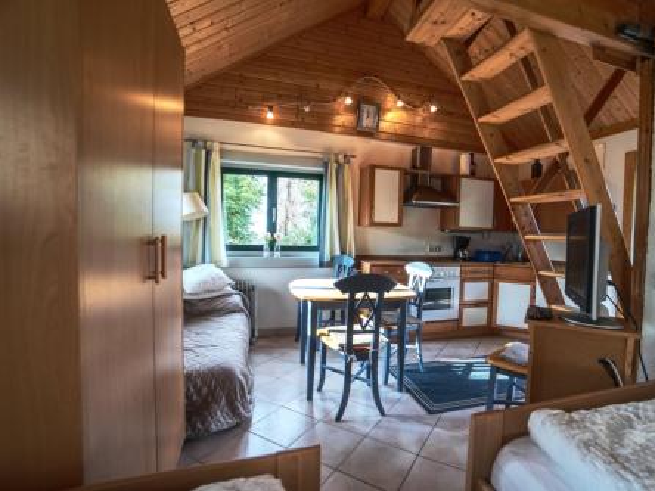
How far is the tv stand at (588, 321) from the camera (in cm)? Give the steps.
Endpoints: (561, 316), (623, 325)
Physical size ≈ 31.1 cm
Apparent size = √((623 - 561)² + (325 - 316)²) = 63 px
Focal length ≈ 370 px
Depth = focal length × physical size / apparent size = 370 × 31.1 / 63 = 182.7 cm
